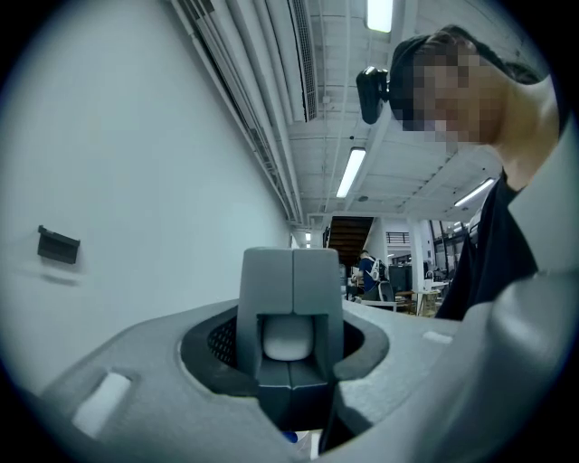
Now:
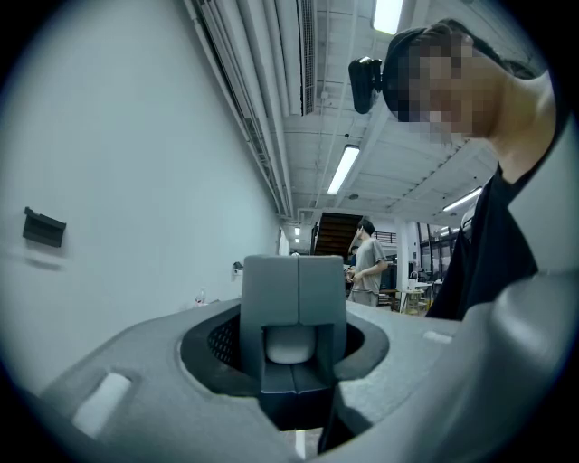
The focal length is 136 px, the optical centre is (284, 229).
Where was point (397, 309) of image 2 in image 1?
[414, 311]
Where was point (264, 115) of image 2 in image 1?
[268, 124]
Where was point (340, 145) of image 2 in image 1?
[346, 147]
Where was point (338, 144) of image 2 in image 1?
[344, 147]
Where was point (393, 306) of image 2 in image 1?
[410, 308]
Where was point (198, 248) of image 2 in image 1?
[211, 259]
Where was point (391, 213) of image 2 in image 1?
[402, 213]
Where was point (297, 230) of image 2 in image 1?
[308, 235]
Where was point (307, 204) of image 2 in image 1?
[316, 209]
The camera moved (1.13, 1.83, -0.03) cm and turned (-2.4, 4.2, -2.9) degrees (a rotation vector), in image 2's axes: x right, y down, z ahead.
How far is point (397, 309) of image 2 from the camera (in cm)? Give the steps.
In image 1: (414, 311)
Lens distortion: too large to triangulate
Estimated depth ≈ 251.9 cm
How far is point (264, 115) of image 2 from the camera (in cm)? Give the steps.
In image 1: (268, 124)
Lens distortion: too large to triangulate
Estimated depth ≈ 117.5 cm
